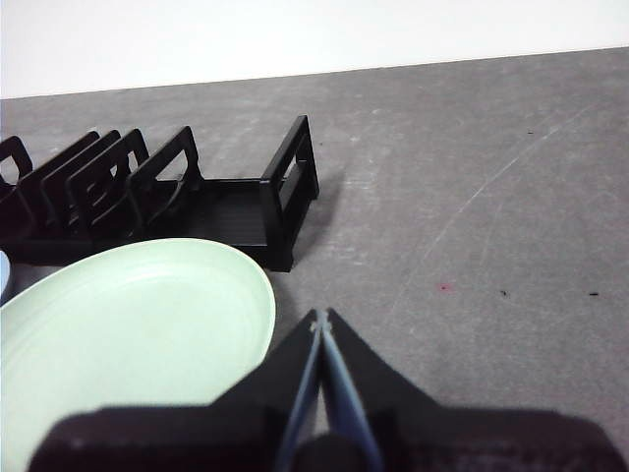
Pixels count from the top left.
**Question:** If you measured from the camera, how much farther would the spot at (191, 122) be than the spot at (598, 150)?
**Answer:** 224 millimeters

**Question:** What is the distance between the camera and the spot at (379, 271)?
**Answer:** 322 millimeters

**Question:** Between the spot at (600, 237) and the spot at (393, 350), what's closest to the camera?
**Answer:** the spot at (393, 350)

**Question:** Distance from the spot at (598, 150) to the spot at (379, 271)?
**Answer:** 258 millimeters

**Question:** What's the range from the camera to the spot at (307, 155)?
**Answer:** 396 millimeters

**Question:** Estimate the camera's range to the spot at (166, 137).
**Answer:** 606 millimeters

